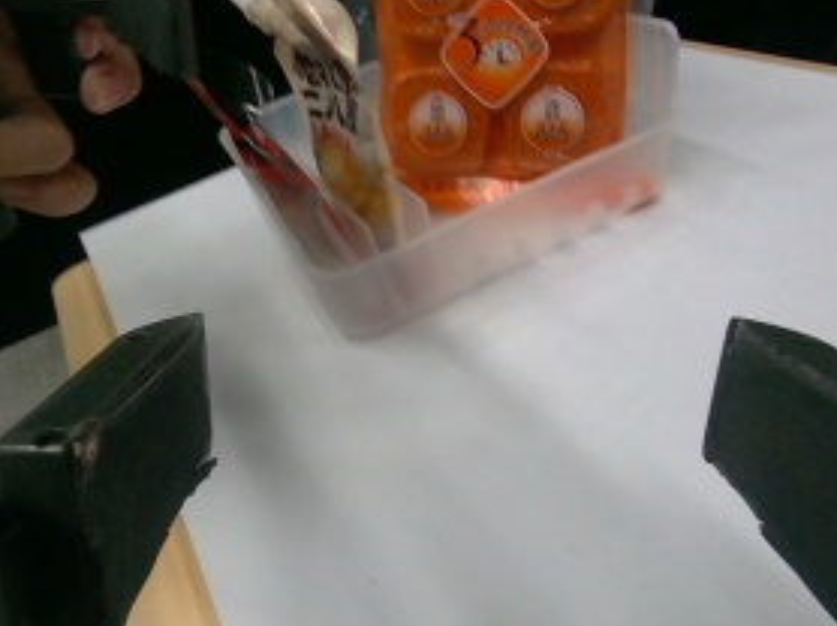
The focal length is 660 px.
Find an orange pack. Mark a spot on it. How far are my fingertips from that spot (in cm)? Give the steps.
Where the fingertips would meet: pixel (444, 362), depth ≈ 11.2 cm
Orange pack: pixel (504, 34), depth ≈ 37.1 cm
Ahead = object depth - fingertip depth = 37.1 - 11.2 = 25.9 cm
Right of the fingertips ≈ 5.5 cm
Down from the fingertips ≈ -17.1 cm
Straight-line distance = sqrt(ahead^2 + right^2 + down^2) = sqrt(25.9^2 + 5.5^2 + (-17.1)^2) = 31.5 cm
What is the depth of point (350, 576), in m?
0.245
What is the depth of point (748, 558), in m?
0.214
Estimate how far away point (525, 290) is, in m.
0.350
